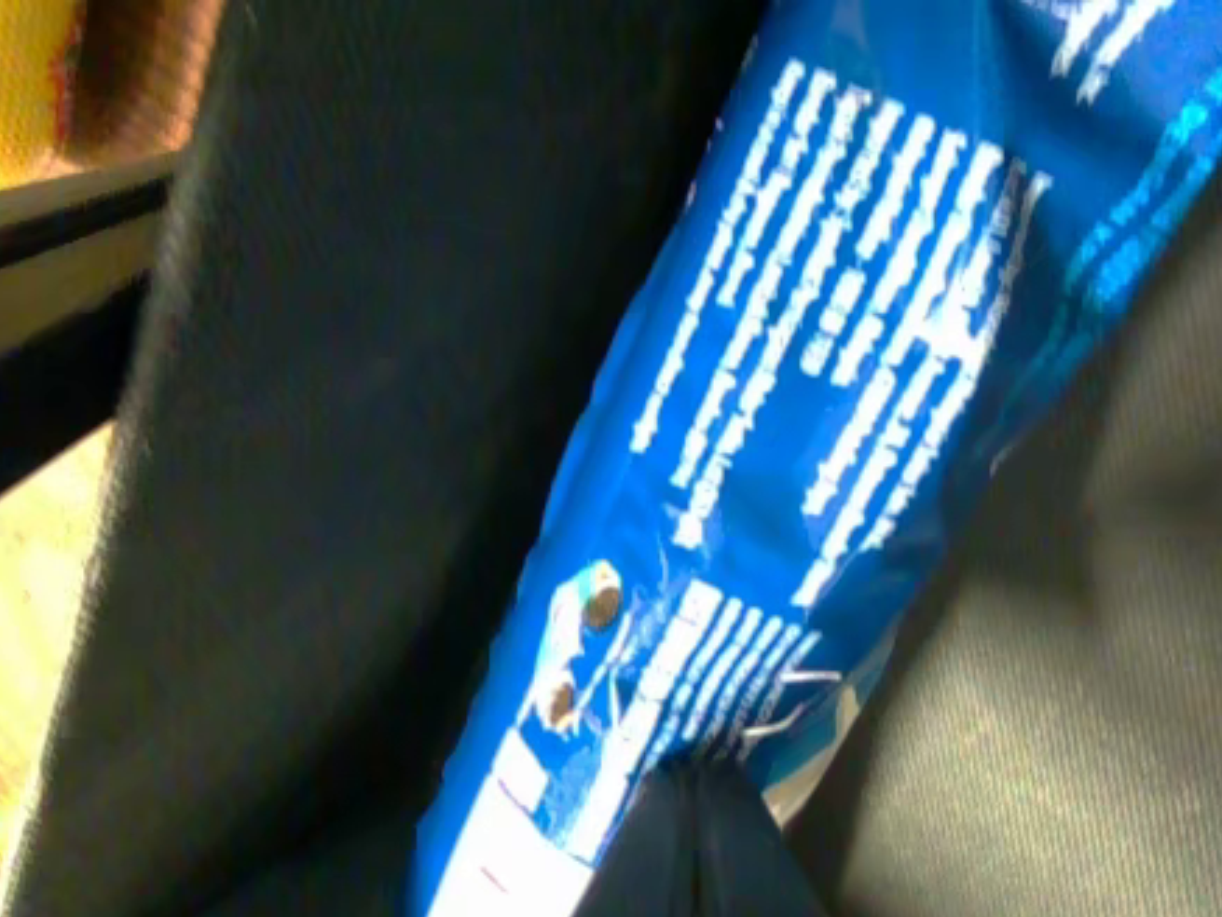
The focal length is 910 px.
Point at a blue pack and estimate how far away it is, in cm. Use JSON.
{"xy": [966, 149], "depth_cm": 7.6}
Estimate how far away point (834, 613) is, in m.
0.093
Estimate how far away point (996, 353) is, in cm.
8.2
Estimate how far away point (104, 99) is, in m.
0.169
